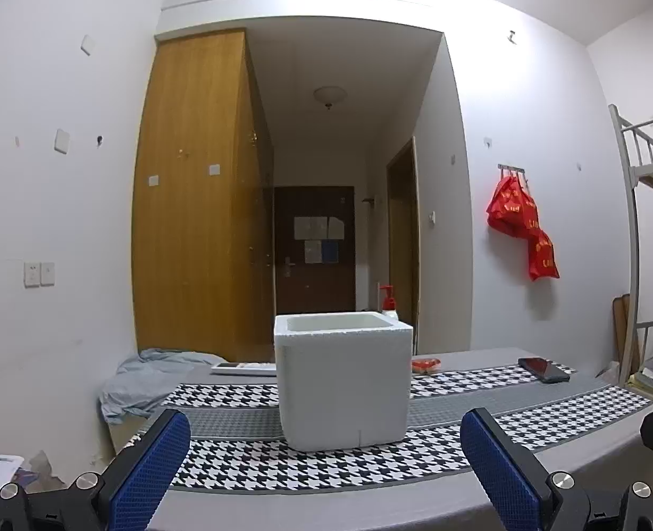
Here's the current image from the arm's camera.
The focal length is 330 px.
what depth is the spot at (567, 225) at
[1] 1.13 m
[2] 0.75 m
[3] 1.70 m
3
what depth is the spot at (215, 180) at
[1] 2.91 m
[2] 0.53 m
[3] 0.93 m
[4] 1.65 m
4
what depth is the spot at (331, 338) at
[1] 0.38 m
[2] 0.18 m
1
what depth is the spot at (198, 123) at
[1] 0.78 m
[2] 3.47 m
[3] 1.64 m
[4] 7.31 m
3
